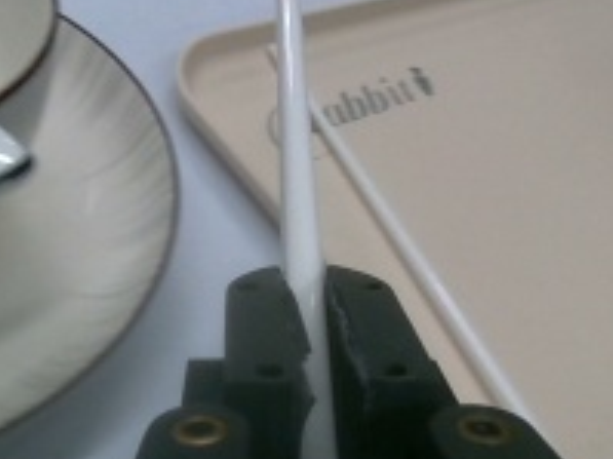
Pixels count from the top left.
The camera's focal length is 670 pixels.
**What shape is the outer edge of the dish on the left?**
Curved, like a circle

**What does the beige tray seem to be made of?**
Plastic

**Depth order question: does the spot at (112, 272) come after the spot at (549, 149) going away from the camera? Answer yes or no.**
no

**How much distance separates the camera from the spot at (204, 217) in inches?**
9 in

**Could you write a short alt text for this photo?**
A dark gripper holds a thin white stick above a beige tray, beside a pale plate with a dark rim.

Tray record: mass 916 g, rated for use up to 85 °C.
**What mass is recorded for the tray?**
916 g

